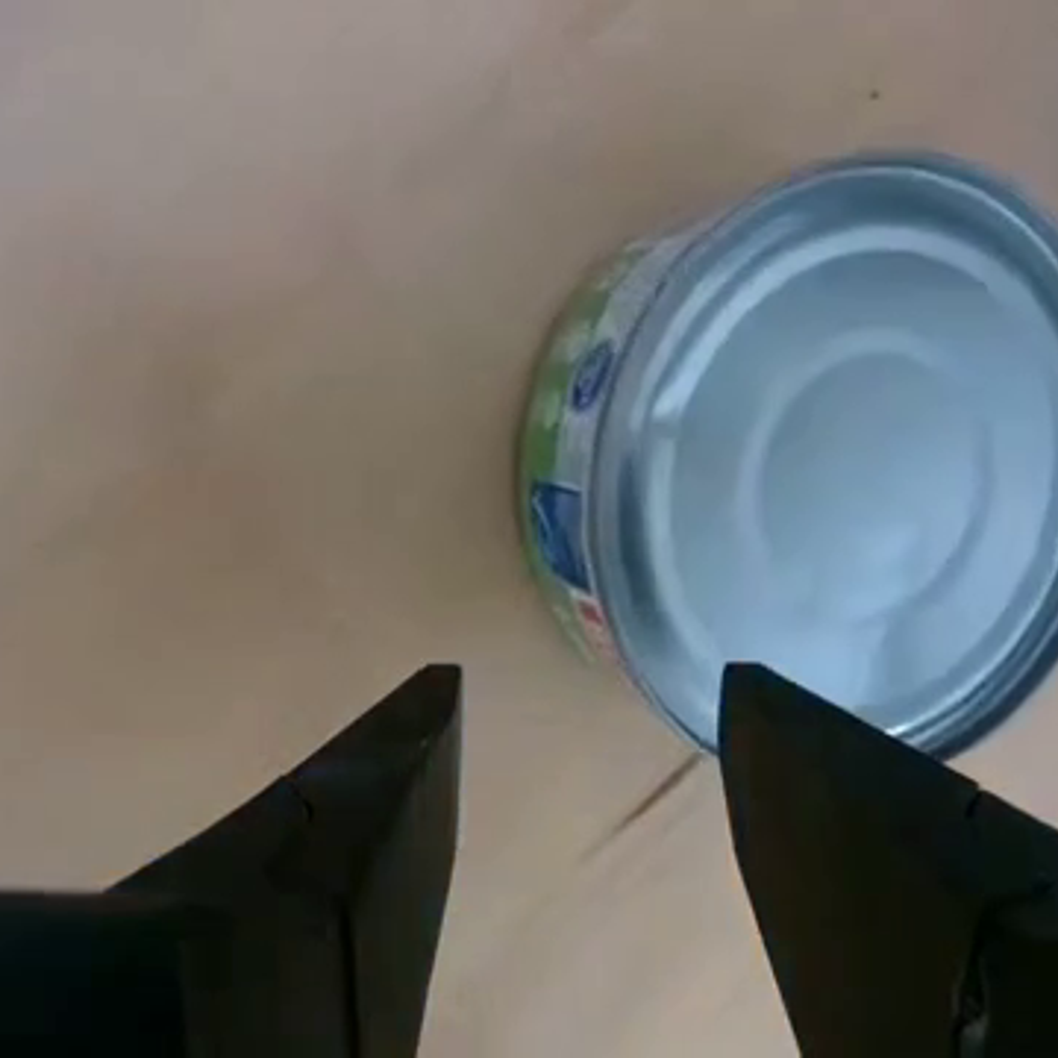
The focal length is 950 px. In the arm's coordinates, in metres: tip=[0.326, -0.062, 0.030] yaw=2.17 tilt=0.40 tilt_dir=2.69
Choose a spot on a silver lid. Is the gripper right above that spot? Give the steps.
Silver lid: pixel (856, 489)
Going straight down, the gripper lands at: (458, 630)
Error right in the image: about 0.040 m
Error up in the image: about 0.023 m
Image right, in the arm's axes = (cos(yaw), sin(yaw)) = (cos(2.17), sin(2.17)) = (-0.564, 0.826)
Image up, in the arm's axes = (-sin(yaw), cos(yaw)) = (-0.826, -0.564)
Move = error right * image right + error up * image up = 0.040 * (-0.564, 0.826) + 0.023 * (-0.826, -0.564) = (-0.042, 0.020) m
New position = tip + move = (0.326, -0.062) + (-0.042, 0.020) = (0.284, -0.042) m
Distance to move = sqrt((-0.042)^2 + 0.020^2) = 0.047 m
Lined up (within 0.02 m)? 0.047 >= 0.02, so no
